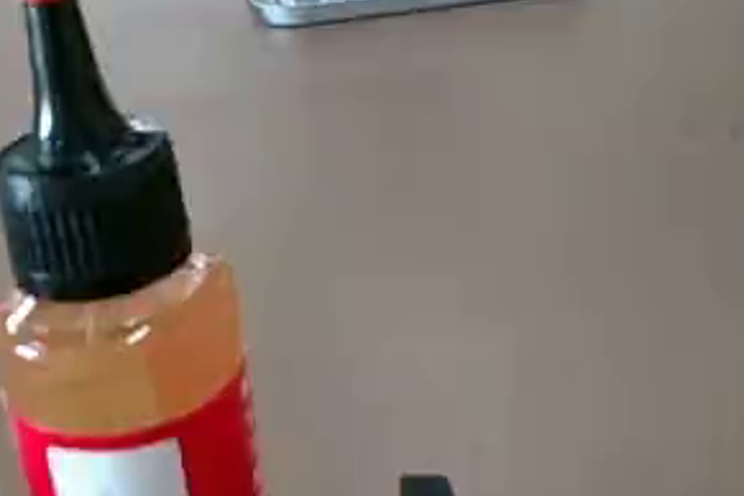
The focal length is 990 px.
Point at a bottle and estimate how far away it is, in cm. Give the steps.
Location: (118, 328)
Opposite edges: (0, 361), (238, 327)
Size in the image = √((238 - 0)² + (361 - 327)²) = 240 px
Actual size ≈ 3.0 cm
Distance = focal length × actual size / size in the image = 990 × 3.0 / 240 = 12.4 cm
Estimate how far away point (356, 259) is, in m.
0.301
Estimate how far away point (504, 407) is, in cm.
22.7
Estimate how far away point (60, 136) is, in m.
0.114
